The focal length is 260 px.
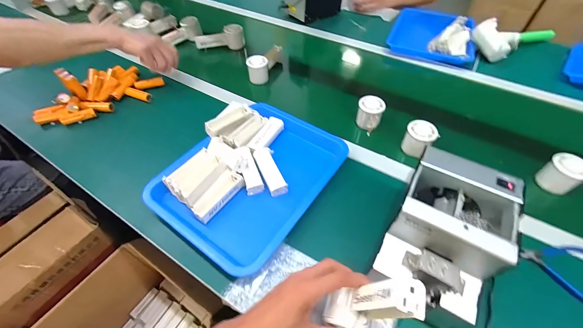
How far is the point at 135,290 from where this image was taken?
87.9cm

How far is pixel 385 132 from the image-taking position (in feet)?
1.992

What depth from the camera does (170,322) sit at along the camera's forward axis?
901 mm

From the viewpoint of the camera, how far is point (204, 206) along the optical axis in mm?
465

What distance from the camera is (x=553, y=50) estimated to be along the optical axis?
2.855 feet

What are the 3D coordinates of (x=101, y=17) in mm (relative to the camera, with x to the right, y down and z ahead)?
(-760, -586, 1044)

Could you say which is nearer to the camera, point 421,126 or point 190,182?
point 190,182

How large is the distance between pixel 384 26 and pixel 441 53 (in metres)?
0.329

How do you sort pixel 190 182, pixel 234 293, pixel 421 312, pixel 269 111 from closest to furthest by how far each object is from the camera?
1. pixel 421 312
2. pixel 234 293
3. pixel 190 182
4. pixel 269 111

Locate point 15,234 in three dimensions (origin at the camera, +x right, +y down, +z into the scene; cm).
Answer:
(-70.8, 18.2, 67.1)

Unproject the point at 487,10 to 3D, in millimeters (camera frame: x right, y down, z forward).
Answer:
(1461, -1142, 1947)

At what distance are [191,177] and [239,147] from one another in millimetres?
120

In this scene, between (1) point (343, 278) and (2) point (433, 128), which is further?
(2) point (433, 128)

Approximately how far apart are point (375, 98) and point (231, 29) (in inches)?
21.22

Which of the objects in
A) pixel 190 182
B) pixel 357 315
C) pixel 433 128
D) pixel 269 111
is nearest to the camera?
pixel 357 315

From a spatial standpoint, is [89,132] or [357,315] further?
[89,132]

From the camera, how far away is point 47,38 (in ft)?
2.464

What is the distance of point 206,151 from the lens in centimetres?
53.2

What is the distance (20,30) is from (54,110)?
0.232 m

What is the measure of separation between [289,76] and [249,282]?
3.284 feet

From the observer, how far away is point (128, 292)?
849mm

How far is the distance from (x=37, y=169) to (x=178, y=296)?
0.603 m

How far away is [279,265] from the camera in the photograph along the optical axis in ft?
1.354
